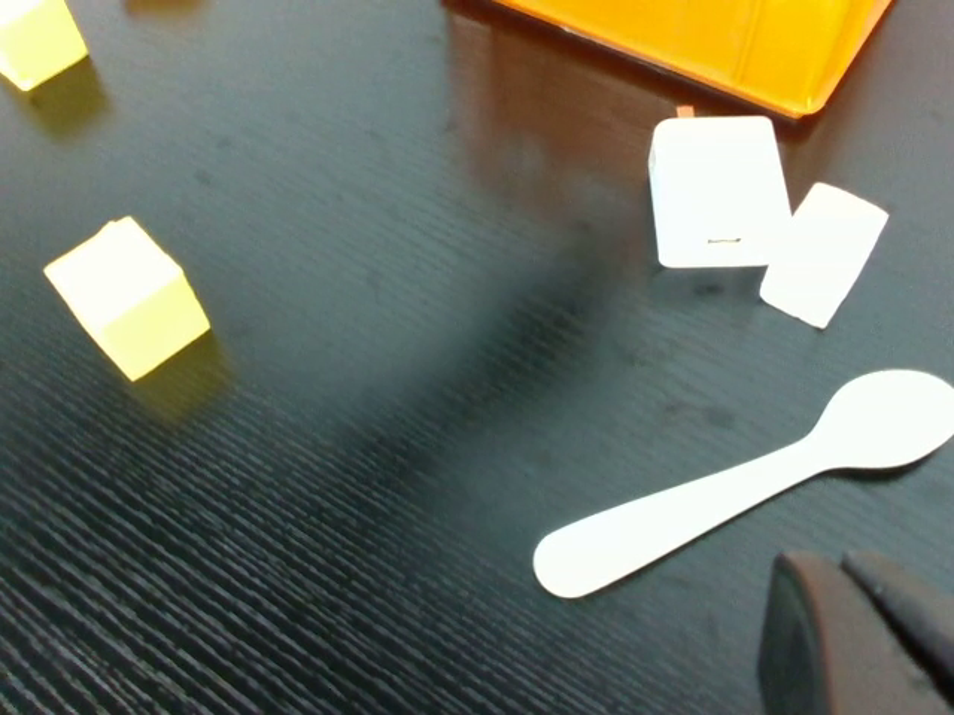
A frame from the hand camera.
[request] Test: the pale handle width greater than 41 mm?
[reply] No.
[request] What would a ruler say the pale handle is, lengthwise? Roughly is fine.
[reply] About 106 mm.
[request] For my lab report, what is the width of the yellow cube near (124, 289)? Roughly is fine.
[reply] About 38 mm.
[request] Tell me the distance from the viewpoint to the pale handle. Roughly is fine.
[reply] About 296 mm.
